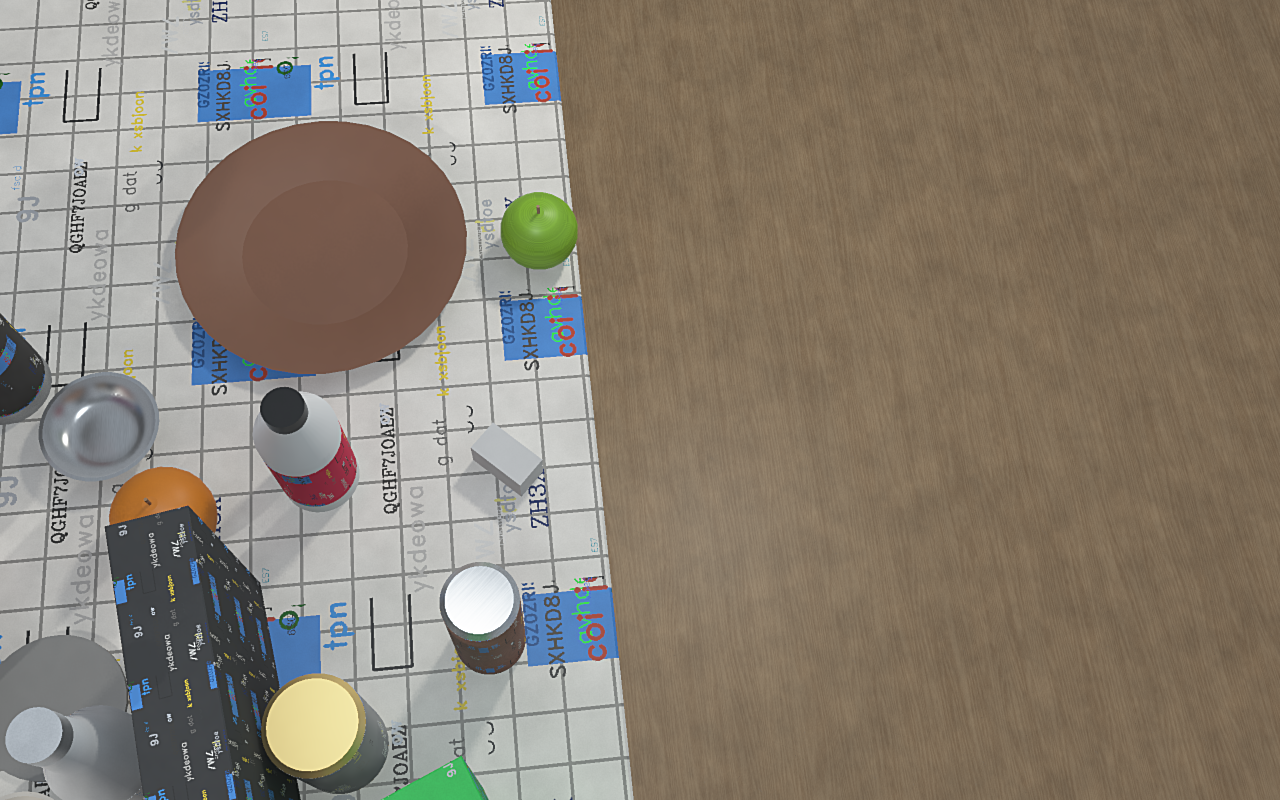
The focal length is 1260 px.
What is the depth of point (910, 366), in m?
2.08
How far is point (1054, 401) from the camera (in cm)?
207.0
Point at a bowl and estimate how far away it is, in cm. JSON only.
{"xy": [98, 426], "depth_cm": 99.6}
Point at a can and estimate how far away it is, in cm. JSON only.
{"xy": [324, 734], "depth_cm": 80.4}
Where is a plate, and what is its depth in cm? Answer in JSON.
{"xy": [320, 247], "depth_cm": 106.6}
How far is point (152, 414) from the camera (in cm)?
99.0
